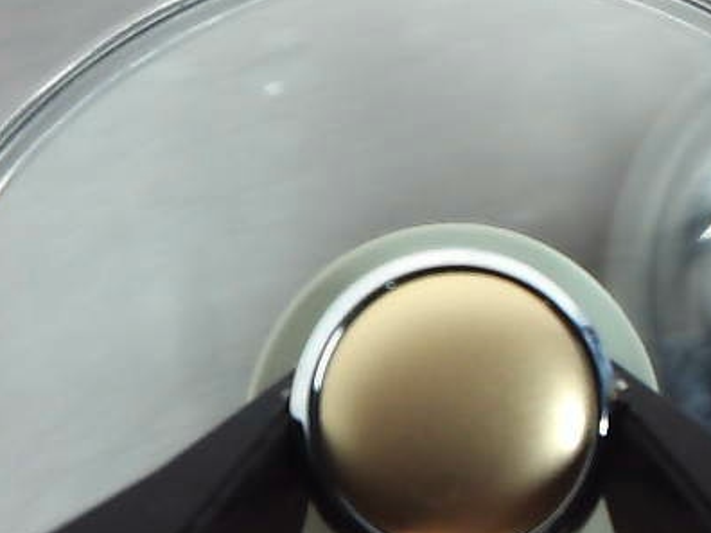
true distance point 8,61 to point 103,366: 22.6 cm
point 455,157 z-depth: 44.8 cm
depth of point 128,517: 8.9 cm
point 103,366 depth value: 43.9 cm
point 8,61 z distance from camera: 54.1 cm
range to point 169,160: 48.3 cm
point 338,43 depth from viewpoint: 49.0 cm
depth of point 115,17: 54.1 cm
